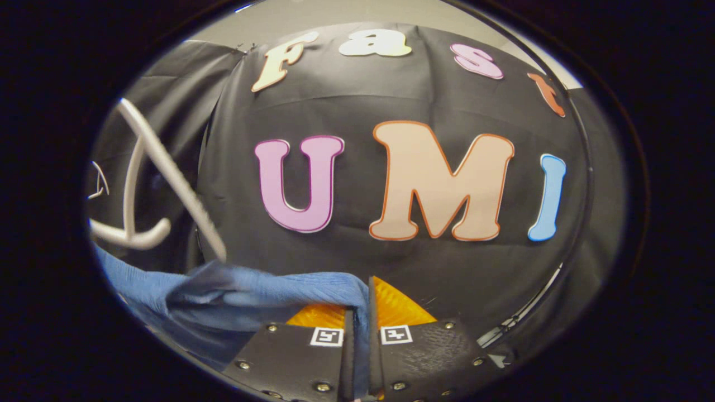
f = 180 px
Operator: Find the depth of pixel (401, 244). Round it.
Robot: Approximately 15 inches.
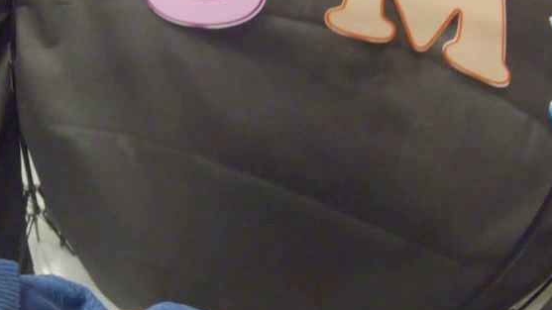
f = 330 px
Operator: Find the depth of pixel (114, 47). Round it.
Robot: Approximately 21 inches.
